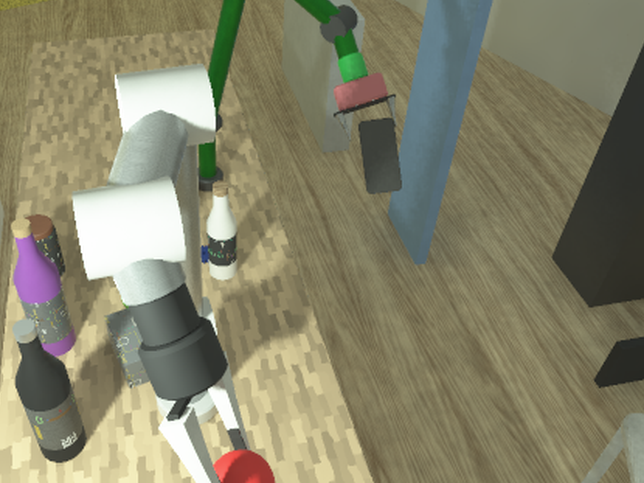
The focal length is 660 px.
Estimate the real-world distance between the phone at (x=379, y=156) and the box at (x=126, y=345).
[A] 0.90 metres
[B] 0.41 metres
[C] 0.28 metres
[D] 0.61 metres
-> D
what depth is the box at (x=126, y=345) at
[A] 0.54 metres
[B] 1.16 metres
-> B
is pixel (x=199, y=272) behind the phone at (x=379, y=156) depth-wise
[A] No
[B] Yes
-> A
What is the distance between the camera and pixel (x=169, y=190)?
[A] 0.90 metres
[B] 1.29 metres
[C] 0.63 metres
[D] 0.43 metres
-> C
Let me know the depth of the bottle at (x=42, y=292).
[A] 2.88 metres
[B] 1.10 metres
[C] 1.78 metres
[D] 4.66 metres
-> B
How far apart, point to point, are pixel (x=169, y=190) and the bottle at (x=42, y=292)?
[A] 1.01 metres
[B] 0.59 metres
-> B
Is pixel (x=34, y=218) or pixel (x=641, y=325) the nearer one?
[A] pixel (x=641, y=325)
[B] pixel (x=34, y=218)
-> B
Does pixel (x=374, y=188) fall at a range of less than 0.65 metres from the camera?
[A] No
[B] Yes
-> A
